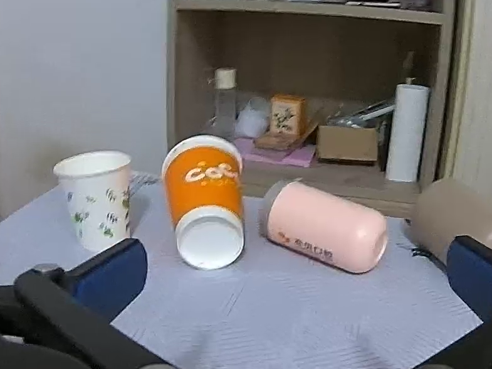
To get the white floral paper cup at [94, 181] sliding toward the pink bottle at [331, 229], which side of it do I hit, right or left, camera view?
left
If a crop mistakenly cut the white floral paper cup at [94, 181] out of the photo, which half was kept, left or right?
right
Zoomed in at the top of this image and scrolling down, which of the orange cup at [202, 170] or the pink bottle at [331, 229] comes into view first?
the orange cup
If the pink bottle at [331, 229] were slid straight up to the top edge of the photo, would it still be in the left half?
no
